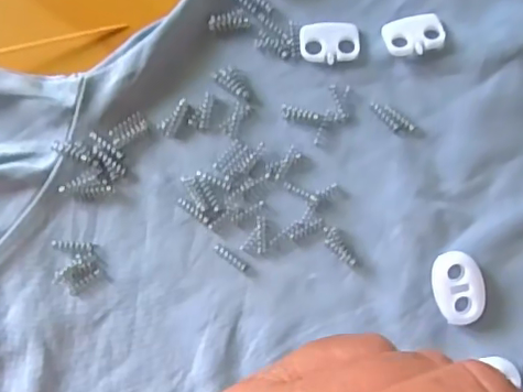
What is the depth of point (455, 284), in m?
0.19
